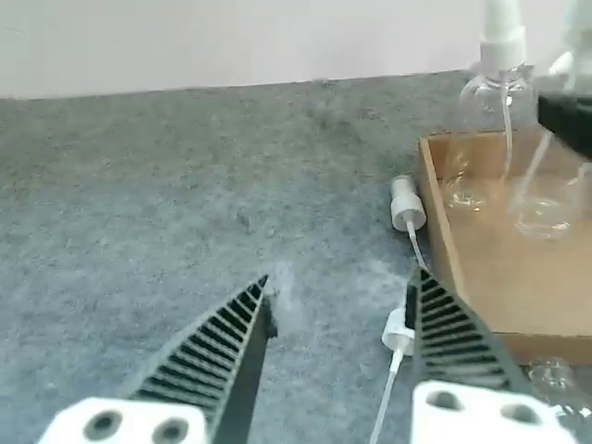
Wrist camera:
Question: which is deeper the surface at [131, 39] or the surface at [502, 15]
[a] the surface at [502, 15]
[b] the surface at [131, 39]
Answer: b

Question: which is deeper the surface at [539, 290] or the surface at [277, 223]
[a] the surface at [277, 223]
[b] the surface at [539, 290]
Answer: a

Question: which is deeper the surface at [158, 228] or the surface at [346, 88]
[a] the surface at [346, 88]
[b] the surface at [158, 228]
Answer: a

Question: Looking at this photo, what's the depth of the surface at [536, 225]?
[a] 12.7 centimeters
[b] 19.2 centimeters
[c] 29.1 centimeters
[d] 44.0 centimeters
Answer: c

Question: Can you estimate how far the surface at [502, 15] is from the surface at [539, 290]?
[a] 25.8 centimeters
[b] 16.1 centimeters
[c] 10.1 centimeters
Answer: b

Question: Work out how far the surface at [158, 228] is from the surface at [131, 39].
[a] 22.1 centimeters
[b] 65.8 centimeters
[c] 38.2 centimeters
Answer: a

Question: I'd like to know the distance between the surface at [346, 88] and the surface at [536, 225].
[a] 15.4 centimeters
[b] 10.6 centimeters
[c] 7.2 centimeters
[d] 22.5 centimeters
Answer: d

